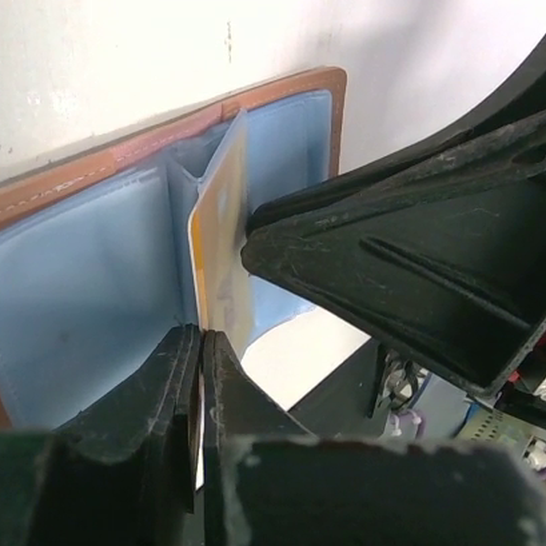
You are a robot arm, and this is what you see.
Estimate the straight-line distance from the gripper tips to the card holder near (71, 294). Estimated at 0.039 meters.
